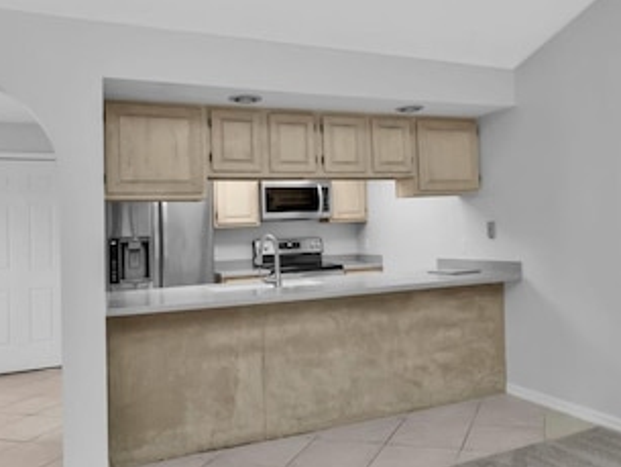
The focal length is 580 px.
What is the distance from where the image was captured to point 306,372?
3781 mm

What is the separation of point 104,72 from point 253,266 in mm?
3225

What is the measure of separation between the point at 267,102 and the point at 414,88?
0.95 metres

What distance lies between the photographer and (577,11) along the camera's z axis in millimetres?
3540

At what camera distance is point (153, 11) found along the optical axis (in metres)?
3.06

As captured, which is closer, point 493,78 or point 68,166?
point 68,166

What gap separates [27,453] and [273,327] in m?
1.65

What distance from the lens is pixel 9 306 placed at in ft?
18.8

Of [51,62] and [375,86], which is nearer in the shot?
[51,62]

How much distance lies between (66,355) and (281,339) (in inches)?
50.2

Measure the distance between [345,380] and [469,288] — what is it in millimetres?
1208

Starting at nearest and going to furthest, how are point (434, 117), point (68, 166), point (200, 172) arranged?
point (68, 166), point (200, 172), point (434, 117)

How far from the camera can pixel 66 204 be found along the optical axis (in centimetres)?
296

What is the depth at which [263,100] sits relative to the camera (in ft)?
11.9

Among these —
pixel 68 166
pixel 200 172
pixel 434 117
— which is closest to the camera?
pixel 68 166

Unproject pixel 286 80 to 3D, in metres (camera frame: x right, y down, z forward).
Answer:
(-0.12, -0.88, 3.40)

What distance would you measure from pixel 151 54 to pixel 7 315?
3716mm

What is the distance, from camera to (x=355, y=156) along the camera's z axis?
158 inches

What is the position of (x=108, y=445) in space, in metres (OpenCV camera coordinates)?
(-1.10, 1.18, 3.28)

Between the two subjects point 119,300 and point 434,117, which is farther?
point 434,117

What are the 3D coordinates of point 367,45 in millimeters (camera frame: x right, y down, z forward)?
(367, -1146, 3549)

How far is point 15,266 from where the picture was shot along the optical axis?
19.1 feet

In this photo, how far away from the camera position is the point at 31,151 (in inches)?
232
